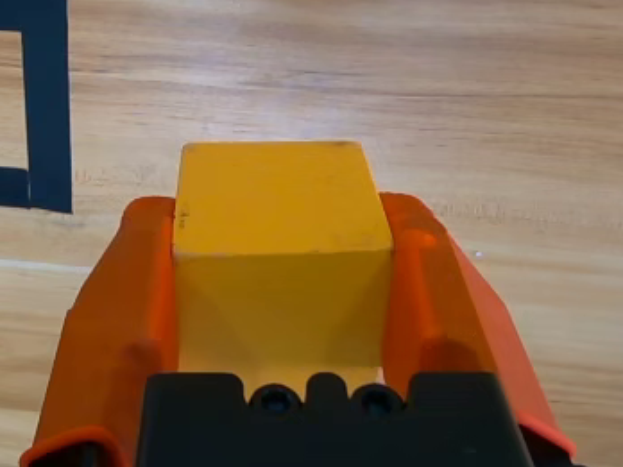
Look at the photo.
Q: I'd like the distance from the camera to the spot at (215, 56). Use centimetres. Roughly is fine.
A: 29 cm
Q: The spot at (303, 303) vs the spot at (192, 33): is the first one nearer the camera? (Y/N)
A: Y
Q: Tell me how far into the scene the spot at (246, 111) sits, measured from the camera. Use centimetres. Roughly is fine.
A: 30 cm
Q: How far does the camera sit from the spot at (385, 272) (centimetres)? Roughly is fine.
A: 13 cm
Q: How far from the camera would you say the spot at (247, 331) is (centimetres)? Roughly is fine.
A: 14 cm
Q: Depth of the spot at (262, 199) from the viewer (centimetres)? Roughly is fine.
A: 14 cm
